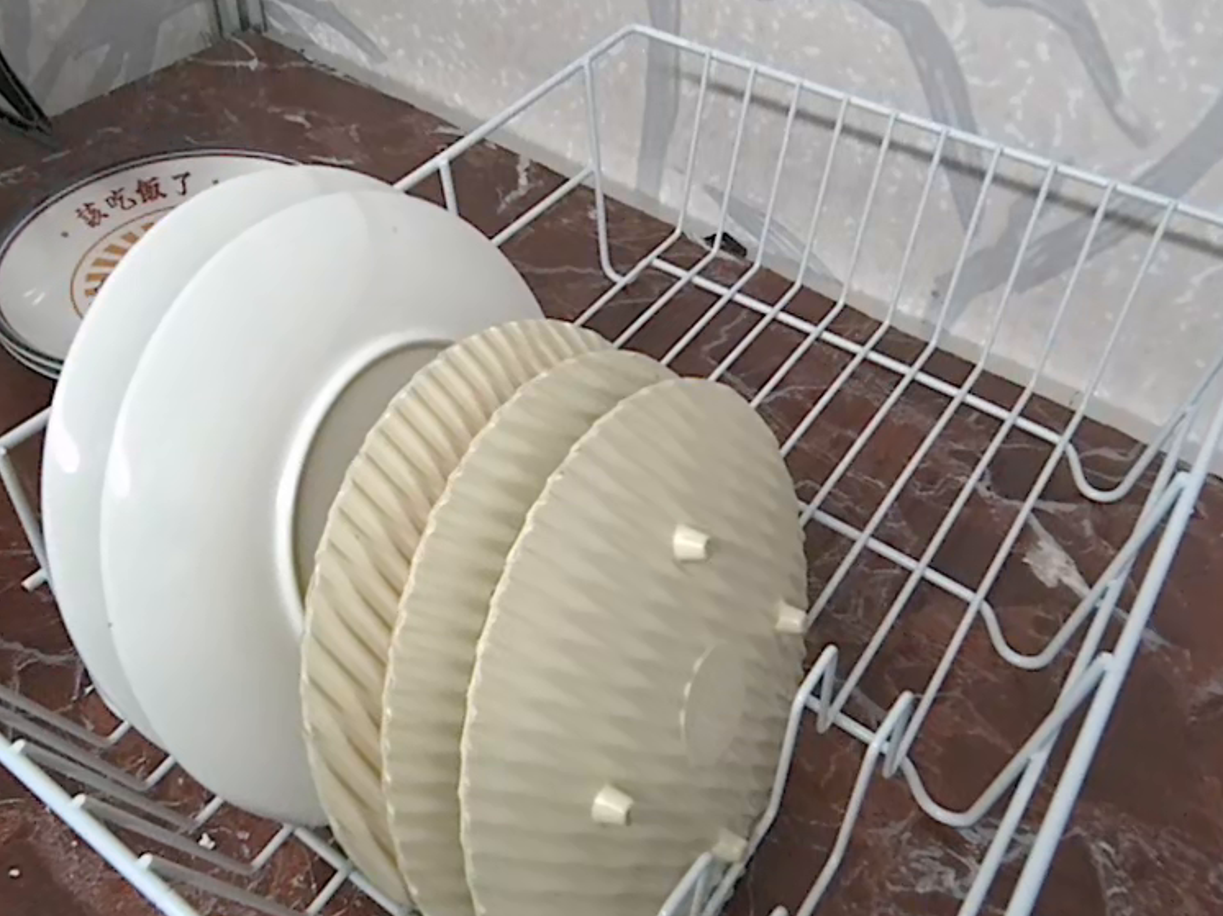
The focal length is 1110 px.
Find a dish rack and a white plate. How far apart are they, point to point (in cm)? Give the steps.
Dish rack: at (925, 285), depth ≈ 63.5 cm
White plate: at (356, 279), depth ≈ 34.9 cm
Gap in the image plane ≈ 27.2 cm
Depth gap = 63.5 - 34.9 = 28.6 cm
Distance = sqrt(gap in the image plane^2 + depth gap^2) = sqrt(27.2^2 + 28.6^2) = 39.5 cm
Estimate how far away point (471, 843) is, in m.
0.28
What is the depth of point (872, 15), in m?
0.58
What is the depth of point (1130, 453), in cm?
54.2
